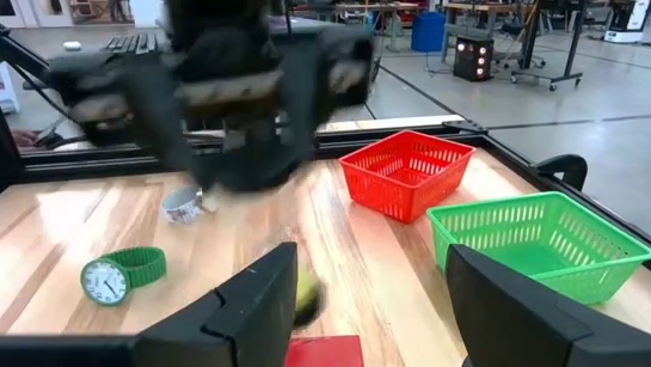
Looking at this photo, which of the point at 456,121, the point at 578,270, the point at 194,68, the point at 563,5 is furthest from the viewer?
the point at 563,5

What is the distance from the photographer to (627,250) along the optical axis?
0.320 metres

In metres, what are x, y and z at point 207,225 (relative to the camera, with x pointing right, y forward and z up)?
(-0.139, 0.459, -0.049)

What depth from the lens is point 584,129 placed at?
3228 mm

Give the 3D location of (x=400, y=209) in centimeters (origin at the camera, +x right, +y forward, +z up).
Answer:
(8.8, 44.9, -3.1)

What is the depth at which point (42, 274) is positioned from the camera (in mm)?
385

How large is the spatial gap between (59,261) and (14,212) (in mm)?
151

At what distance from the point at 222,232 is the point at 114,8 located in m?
5.335

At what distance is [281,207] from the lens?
493 mm

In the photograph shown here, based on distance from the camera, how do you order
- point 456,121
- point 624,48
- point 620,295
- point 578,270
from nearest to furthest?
1. point 578,270
2. point 620,295
3. point 456,121
4. point 624,48

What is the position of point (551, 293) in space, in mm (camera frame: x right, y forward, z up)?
(44, 73, -21)

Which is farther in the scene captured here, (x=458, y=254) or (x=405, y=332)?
(x=405, y=332)

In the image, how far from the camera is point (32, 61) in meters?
0.503

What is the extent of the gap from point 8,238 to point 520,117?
3.767 metres

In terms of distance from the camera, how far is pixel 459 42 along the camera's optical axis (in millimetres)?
4653

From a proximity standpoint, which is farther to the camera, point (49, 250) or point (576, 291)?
point (49, 250)

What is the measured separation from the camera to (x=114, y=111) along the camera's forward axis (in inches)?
8.42

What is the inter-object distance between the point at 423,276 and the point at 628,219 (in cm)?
225.6

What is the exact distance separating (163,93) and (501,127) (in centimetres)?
345.2

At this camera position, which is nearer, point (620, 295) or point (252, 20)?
point (252, 20)

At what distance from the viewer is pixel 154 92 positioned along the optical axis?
0.204 metres

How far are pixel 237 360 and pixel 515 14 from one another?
18.486ft

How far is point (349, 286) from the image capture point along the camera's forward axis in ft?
1.183
